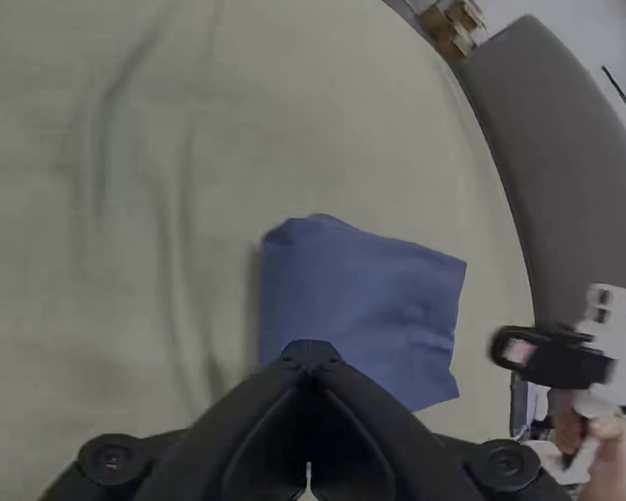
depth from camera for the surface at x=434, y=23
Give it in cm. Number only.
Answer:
390.0
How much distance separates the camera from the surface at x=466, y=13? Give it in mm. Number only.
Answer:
3606
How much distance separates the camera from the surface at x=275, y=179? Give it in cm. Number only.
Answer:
25.3
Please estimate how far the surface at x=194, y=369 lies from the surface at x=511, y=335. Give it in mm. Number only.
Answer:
244
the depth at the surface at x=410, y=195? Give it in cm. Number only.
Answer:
39.3
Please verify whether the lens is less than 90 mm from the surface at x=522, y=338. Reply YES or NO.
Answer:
NO
